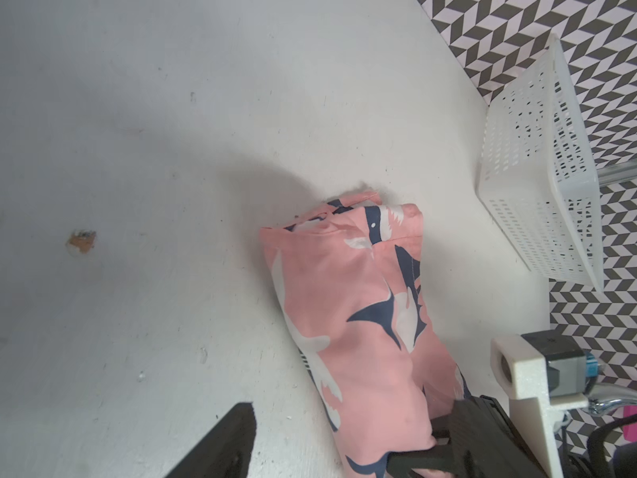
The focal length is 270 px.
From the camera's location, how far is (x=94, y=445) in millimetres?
126

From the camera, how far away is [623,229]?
58.1 cm

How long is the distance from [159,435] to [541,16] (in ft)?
1.96

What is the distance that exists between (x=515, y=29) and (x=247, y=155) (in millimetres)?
456

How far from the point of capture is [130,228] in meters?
0.14

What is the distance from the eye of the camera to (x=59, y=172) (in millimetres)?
129

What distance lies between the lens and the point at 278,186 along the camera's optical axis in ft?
0.66

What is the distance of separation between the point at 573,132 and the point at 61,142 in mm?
713

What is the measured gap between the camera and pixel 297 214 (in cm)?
20.7

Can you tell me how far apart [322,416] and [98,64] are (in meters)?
0.24

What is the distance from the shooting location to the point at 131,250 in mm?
142

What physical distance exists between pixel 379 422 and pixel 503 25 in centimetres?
51.0

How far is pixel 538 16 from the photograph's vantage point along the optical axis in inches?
14.46

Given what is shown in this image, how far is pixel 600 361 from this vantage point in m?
0.57

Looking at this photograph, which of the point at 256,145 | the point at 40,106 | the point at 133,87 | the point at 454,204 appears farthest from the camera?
the point at 454,204

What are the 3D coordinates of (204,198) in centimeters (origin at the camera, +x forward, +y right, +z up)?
(16.7, -6.9, 2.3)

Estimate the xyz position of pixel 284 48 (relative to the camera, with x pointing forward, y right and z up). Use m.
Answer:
(0.219, -0.026, 0.142)

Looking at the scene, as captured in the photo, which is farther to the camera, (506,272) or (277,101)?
(506,272)

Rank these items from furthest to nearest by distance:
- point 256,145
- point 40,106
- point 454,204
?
point 454,204
point 256,145
point 40,106

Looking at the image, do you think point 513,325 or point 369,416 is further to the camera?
point 513,325

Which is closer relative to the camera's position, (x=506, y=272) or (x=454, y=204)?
(x=454, y=204)

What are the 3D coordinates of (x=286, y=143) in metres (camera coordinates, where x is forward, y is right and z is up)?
(0.209, -0.024, 0.069)

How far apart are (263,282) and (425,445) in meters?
0.15
